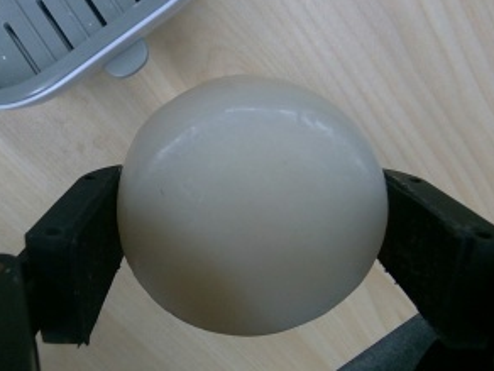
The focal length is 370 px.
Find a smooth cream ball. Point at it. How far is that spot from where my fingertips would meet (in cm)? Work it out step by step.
Where the fingertips would meet: pixel (243, 195), depth ≈ 11.2 cm
Smooth cream ball: pixel (252, 190), depth ≈ 7.3 cm
Ahead = object depth − fingertip depth = 7.3 − 11.2 = -3.9 cm
Right of the fingertips ≈ -0.1 cm
Down from the fingertips ≈ -0.4 cm
Total distance = √(ahead² + right² + down²) = √((-3.9)² + (-0.1)² + (-0.4)²) = 3.9 cm
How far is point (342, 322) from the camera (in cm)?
25.2
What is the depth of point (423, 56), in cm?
20.5
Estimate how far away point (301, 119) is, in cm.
7.2
